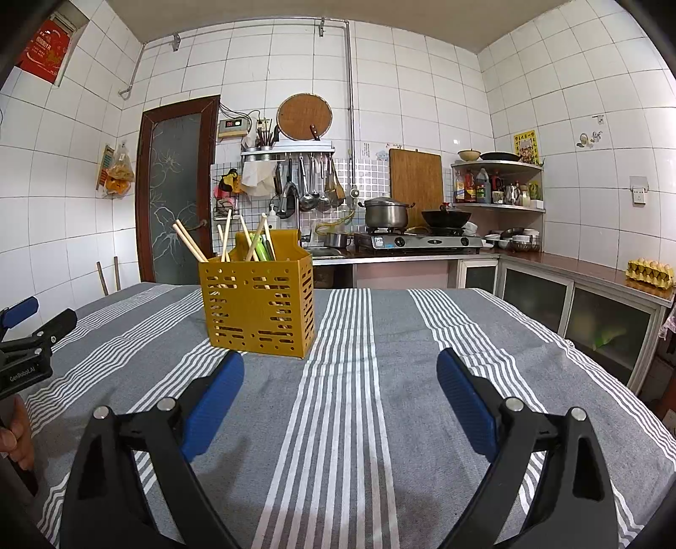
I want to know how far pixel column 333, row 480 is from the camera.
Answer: Roughly 14.5 centimeters from the viewpoint.
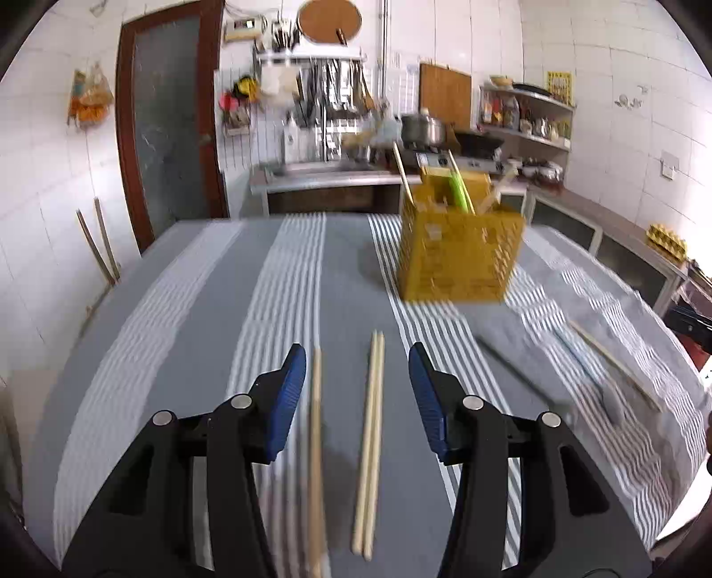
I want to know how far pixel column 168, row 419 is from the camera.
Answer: Roughly 6.1 centimeters from the viewpoint.
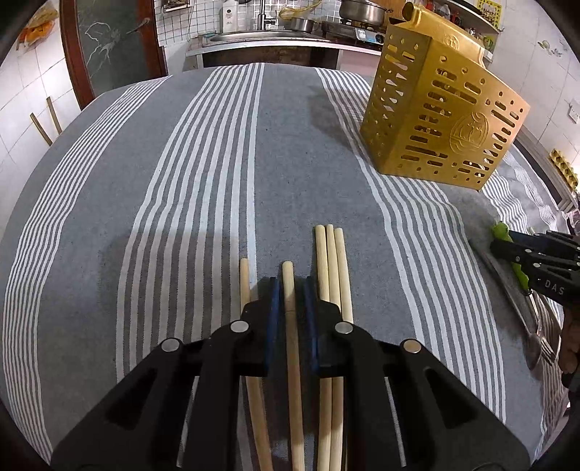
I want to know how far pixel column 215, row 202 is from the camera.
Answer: Roughly 14.6 centimeters from the viewpoint.
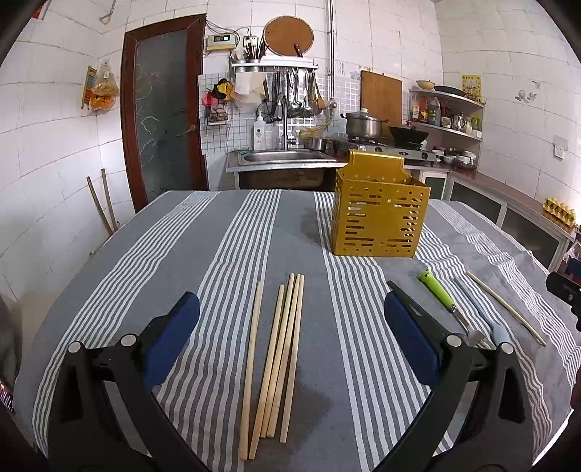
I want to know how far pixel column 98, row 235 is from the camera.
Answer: Roughly 118.1 centimeters from the viewpoint.
